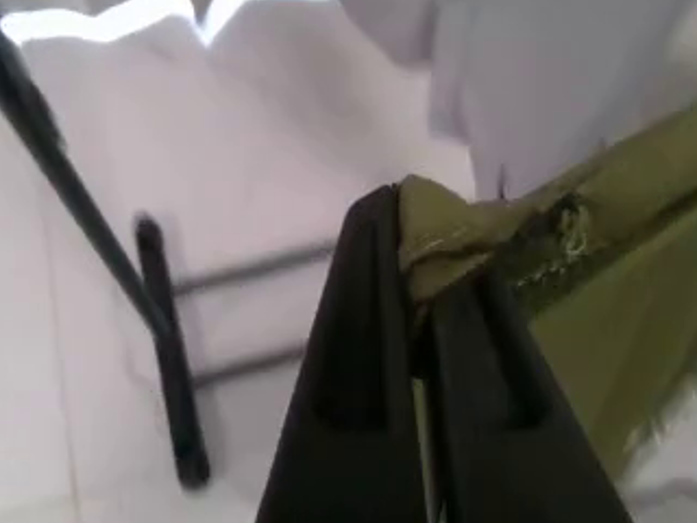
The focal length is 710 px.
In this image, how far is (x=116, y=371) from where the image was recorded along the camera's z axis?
95.3 cm

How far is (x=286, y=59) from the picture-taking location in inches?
47.68

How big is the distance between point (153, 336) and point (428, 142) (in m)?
0.533

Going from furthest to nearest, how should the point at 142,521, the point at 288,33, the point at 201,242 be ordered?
the point at 288,33, the point at 201,242, the point at 142,521

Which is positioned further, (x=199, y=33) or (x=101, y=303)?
(x=199, y=33)

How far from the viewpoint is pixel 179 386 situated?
3.010ft

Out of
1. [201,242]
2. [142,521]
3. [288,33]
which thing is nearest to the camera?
[142,521]

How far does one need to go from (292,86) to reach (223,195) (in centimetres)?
24.2

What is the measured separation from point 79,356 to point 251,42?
0.612 metres

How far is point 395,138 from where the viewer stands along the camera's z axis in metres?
1.142

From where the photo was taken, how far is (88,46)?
120.8 centimetres

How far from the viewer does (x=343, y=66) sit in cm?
120.9

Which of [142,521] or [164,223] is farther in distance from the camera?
[164,223]

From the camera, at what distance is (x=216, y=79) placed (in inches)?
46.65

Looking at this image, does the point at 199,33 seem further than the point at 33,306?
Yes

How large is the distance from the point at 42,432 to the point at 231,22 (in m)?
0.754

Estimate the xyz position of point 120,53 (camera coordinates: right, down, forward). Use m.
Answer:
(-0.398, -0.363, 1.205)

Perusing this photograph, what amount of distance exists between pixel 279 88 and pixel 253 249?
1.017ft

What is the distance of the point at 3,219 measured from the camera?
1.047 m

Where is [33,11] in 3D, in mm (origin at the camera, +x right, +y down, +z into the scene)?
(-545, -432, 1187)

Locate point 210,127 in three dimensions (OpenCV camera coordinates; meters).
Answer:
(-0.226, -0.219, 1.138)

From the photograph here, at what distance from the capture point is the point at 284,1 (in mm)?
1271

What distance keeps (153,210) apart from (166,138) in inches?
5.36
